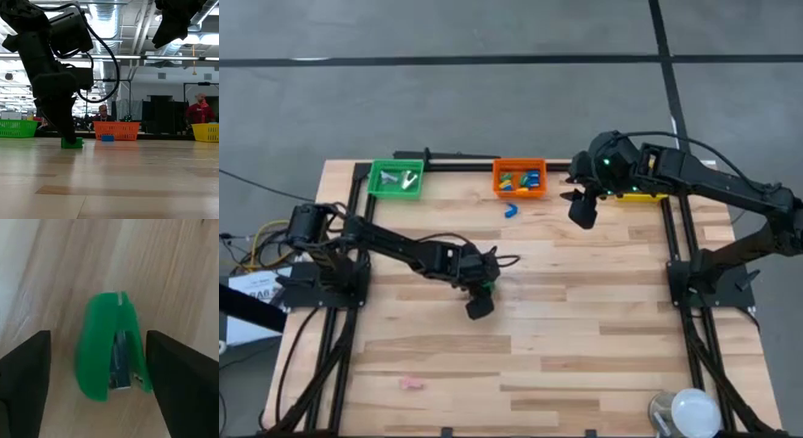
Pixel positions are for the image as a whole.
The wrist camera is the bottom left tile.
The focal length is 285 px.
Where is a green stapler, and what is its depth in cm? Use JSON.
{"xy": [111, 345], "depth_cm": 10.2}
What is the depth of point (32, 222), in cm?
12.0
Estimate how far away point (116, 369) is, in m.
0.104
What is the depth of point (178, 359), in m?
0.080
